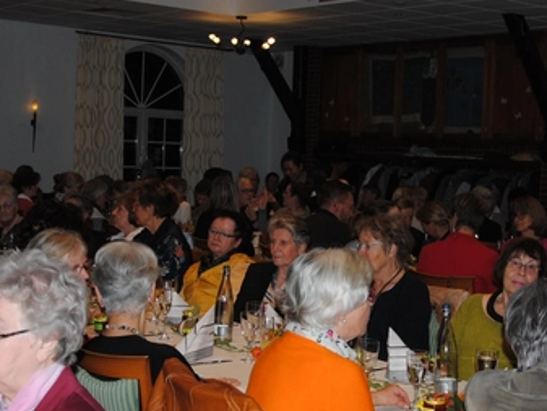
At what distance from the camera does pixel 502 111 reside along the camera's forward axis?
46.5ft

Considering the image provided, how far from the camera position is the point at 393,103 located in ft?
52.2

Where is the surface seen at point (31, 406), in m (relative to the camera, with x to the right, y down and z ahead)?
(-0.61, 0.51, 2.70)

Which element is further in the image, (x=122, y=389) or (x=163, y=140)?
(x=163, y=140)

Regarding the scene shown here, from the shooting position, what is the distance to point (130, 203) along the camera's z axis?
7346 millimetres

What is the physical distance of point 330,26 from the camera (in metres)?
14.1

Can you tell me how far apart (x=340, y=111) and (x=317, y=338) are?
537 inches

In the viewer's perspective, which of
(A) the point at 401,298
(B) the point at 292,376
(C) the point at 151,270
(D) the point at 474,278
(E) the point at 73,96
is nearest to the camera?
(B) the point at 292,376

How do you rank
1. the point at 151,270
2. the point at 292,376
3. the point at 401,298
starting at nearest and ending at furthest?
the point at 292,376 → the point at 151,270 → the point at 401,298

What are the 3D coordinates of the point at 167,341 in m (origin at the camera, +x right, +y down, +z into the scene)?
(-0.51, 0.66, 5.14)

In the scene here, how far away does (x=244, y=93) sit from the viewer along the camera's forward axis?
58.3 feet

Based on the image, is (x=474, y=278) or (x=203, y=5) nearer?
(x=474, y=278)

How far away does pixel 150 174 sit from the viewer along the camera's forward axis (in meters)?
15.7

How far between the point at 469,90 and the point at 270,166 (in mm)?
4504

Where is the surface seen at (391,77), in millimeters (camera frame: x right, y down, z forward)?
(1748, -1886, 15863)

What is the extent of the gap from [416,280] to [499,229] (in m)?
4.85

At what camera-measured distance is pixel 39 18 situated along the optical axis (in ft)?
47.9

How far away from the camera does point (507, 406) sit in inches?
109

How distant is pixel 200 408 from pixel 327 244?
163 inches

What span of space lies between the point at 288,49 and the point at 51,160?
166 inches

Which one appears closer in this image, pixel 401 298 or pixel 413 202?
pixel 401 298

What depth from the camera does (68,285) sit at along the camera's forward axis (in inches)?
117

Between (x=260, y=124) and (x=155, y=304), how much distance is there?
1258 cm
